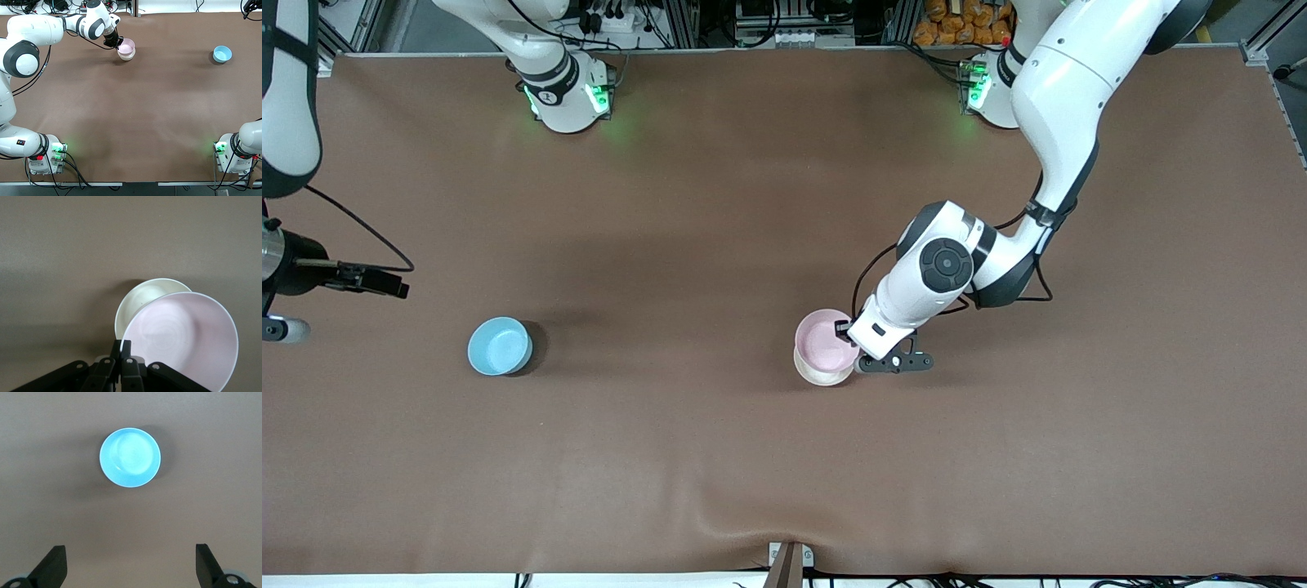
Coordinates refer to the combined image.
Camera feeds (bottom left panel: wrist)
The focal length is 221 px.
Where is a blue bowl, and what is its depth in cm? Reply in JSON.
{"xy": [129, 457], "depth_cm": 47.7}
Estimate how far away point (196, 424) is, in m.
0.462
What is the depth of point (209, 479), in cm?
49.3
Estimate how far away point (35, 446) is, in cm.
47.3
